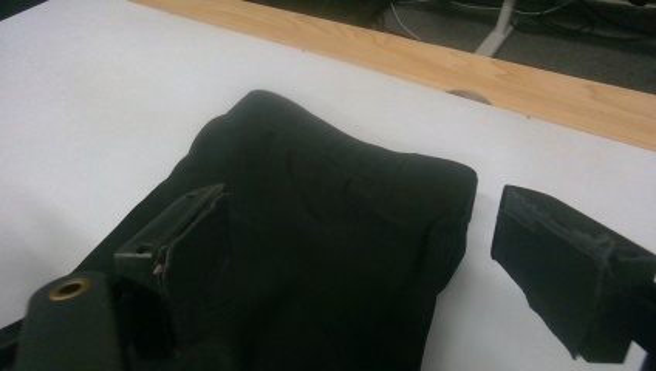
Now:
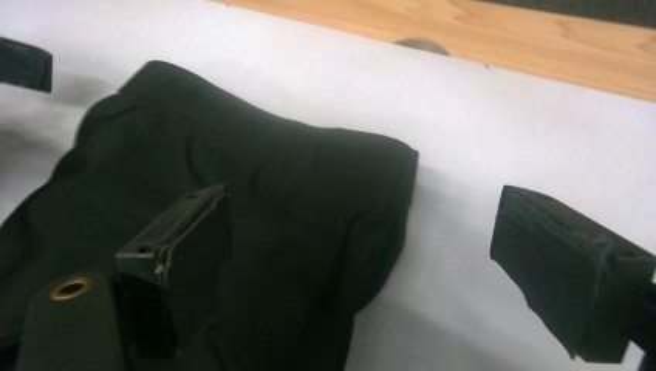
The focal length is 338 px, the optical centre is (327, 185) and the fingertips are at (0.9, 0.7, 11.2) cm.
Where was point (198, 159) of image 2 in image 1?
[298, 170]
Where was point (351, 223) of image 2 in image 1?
[429, 226]
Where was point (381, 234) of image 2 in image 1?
[453, 237]
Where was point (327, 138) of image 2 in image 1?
[405, 160]
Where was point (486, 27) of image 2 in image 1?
[524, 85]
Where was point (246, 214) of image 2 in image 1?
[340, 214]
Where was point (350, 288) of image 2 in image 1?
[432, 273]
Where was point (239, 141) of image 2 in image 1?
[335, 159]
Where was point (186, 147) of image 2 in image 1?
[287, 159]
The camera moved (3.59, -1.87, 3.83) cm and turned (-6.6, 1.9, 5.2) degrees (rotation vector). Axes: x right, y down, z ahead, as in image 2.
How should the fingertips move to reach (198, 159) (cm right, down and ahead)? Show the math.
Match in image 1: (298, 170)
Lens distortion: small
Without the rotation = (298, 170) rotated by (6.6, -1.9, -5.2) degrees = (283, 134)
Disparity in x = 283 - 198 = 85 px
Pixels from centre = 283 - 327 = -44 px
Depth = (focal length * move right - pixels from centre * move ahead) / disparity = (338 * 3.59 - (-44) * 3.83) / 85 = (1213.42 - (-168.52)) / 85 = 1381.94 / 85 = 16.3 cm
Right of the camera = (x - centre x) * depth / focal length = (198 - 327) * 16.3 / 338 = -6.2 cm
Down from the camera = (y - centre y) * depth / focal length = (159 - 185) * 16.3 / 338 = -1.3 cm
Offset = (right, down, depth) - fingertips = (-6.2, -1.3, 16.3) - (0.9, 0.7, 11.2) = (-7.1, -2.0, 5.1) cm
Between the fingers? no
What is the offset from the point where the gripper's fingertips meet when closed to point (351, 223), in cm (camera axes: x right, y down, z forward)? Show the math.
Match in image 1: (429, 226)
Lens distortion: small
Without the rotation = (429, 226) rotated by (6.6, -1.9, -5.2) degrees = (418, 178)
Disparity in x = 418 - 351 = 67 px
Pixels from centre = 418 - 327 = 91 px
Depth = (focal length * move right - pixels from centre * move ahead) / disparity = (338 * 3.59 - 91 * 3.83) / 67 = (1213.42 - 348.53) / 67 = 864.89 / 67 = 12.9 cm
Right of the camera = (x - centre x) * depth / focal length = (351 - 327) * 12.9 / 338 = 0.9 cm
Down from the camera = (y - centre y) * depth / focal length = (223 - 185) * 12.9 / 338 = 1.5 cm
Offset = (right, down, depth) - fingertips = (0.9, 1.5, 12.9) - (0.9, 0.7, 11.2) = (0.0, 0.8, 1.7) cm
Between the fingers? maybe
